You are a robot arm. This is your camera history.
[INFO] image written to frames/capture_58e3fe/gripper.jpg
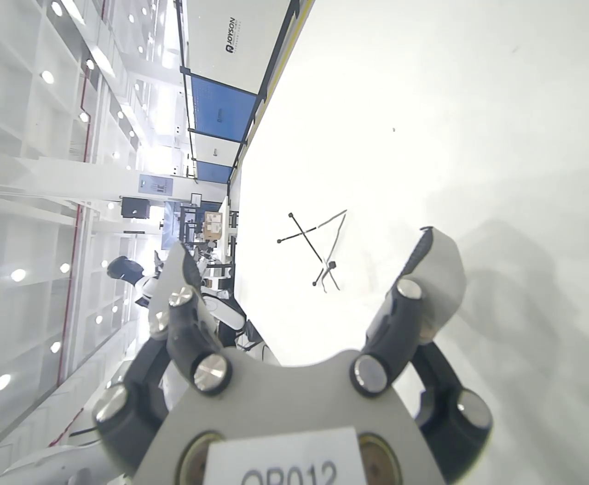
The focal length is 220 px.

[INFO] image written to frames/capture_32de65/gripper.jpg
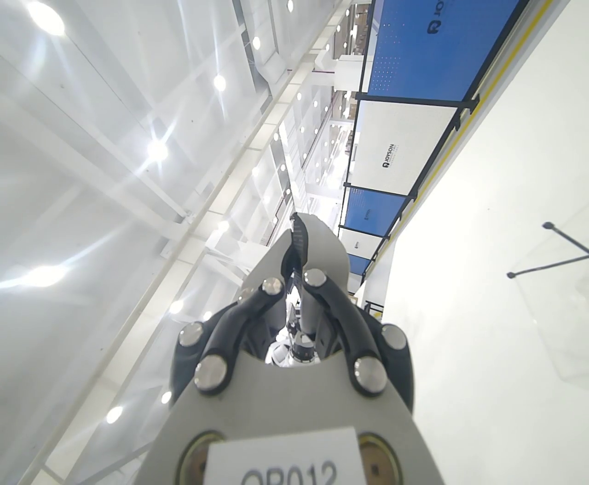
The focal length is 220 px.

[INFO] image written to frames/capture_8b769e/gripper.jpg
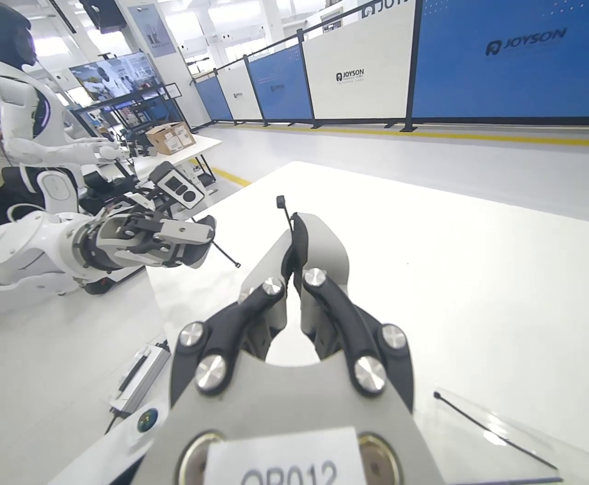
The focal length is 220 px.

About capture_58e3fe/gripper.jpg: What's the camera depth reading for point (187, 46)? 227.0cm
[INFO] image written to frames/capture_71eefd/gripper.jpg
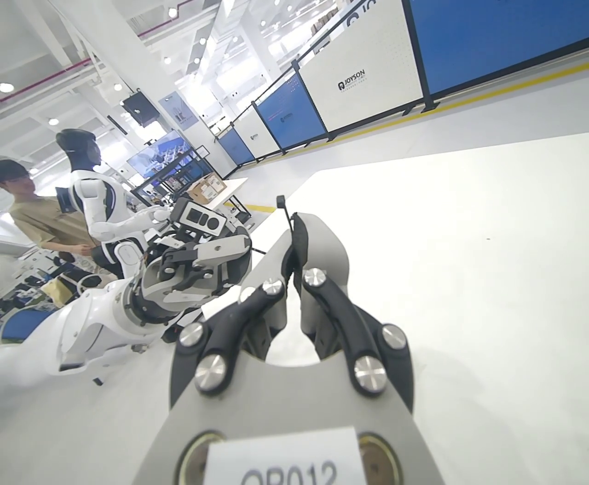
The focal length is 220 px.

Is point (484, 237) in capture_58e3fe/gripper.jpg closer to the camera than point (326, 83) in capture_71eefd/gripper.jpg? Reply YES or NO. YES
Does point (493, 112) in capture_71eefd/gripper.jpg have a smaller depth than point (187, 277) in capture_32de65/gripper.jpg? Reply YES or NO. YES
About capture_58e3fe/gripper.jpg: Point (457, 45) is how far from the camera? 12.0cm
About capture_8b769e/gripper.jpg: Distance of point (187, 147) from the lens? 150.0cm
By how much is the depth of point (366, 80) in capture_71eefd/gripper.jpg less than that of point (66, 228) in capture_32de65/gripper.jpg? 226.3cm
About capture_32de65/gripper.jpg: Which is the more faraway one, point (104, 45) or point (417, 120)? point (104, 45)
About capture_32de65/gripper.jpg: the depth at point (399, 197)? 319.1cm
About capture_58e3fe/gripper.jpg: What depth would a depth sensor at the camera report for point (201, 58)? 237.5cm
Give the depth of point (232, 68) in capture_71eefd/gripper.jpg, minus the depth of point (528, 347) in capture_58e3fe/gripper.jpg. 475.4cm
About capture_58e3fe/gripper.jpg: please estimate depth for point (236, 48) 228.1cm
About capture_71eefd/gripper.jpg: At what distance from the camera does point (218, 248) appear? 19.4cm
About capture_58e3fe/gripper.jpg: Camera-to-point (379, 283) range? 16.2cm
